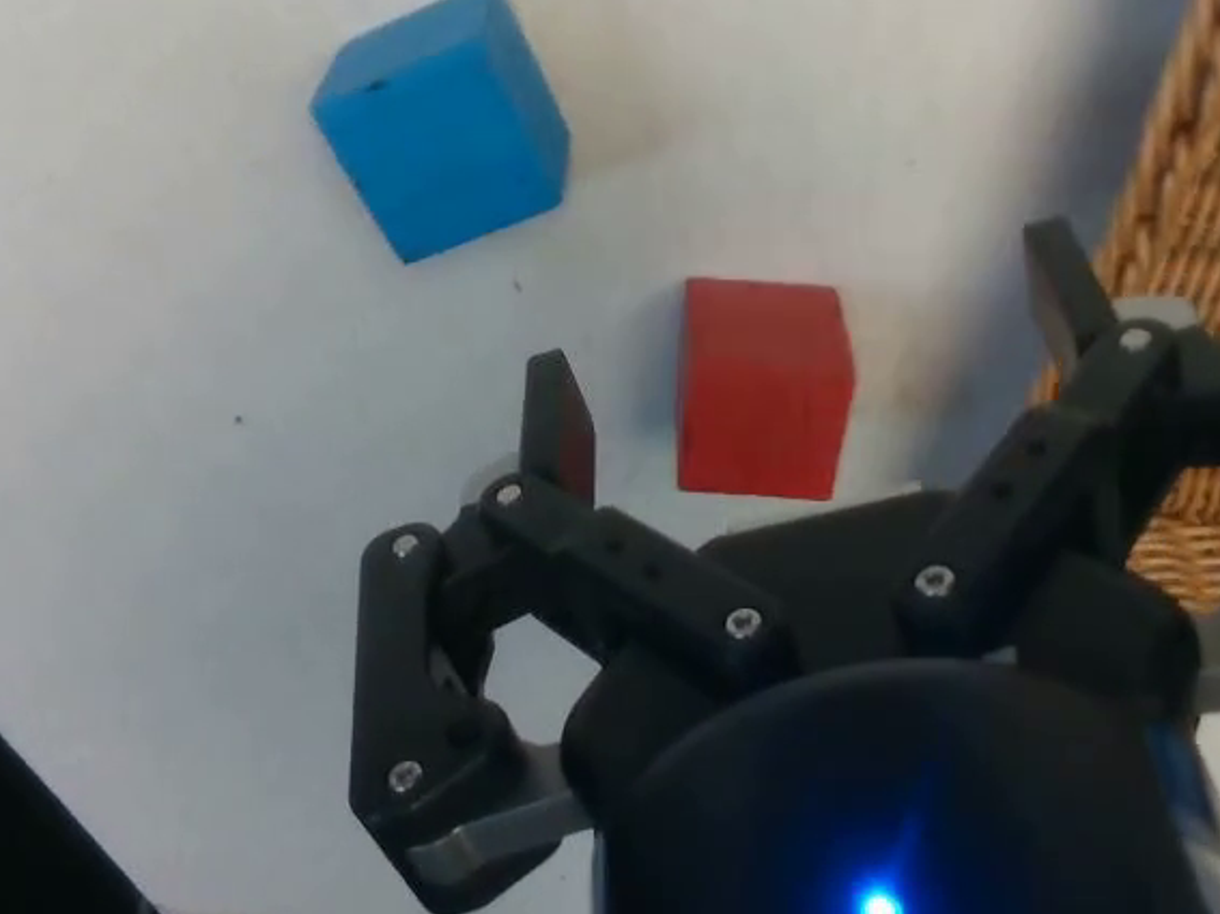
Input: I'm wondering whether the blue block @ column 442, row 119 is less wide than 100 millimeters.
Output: yep
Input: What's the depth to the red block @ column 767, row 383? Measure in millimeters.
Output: It's roughly 380 millimeters from the lens.
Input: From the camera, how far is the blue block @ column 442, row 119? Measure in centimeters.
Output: It's about 33.4 centimeters away.
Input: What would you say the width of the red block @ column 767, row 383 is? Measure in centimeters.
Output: 5.1 centimeters wide.
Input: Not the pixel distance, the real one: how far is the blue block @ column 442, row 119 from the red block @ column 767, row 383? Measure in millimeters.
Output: Close to 118 millimeters.
